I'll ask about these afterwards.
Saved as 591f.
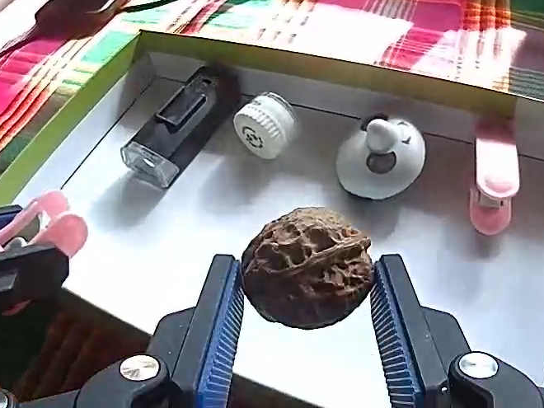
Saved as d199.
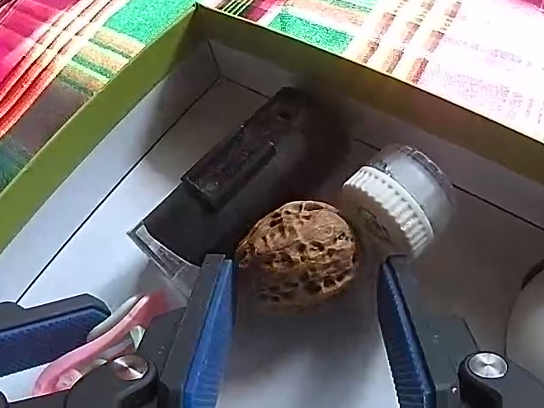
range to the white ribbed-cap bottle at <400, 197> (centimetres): 12.0
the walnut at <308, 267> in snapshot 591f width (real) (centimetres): 3.0
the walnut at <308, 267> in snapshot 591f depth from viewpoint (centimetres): 11.0
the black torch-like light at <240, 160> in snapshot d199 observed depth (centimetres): 13.7
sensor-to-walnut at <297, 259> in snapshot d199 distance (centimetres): 11.4
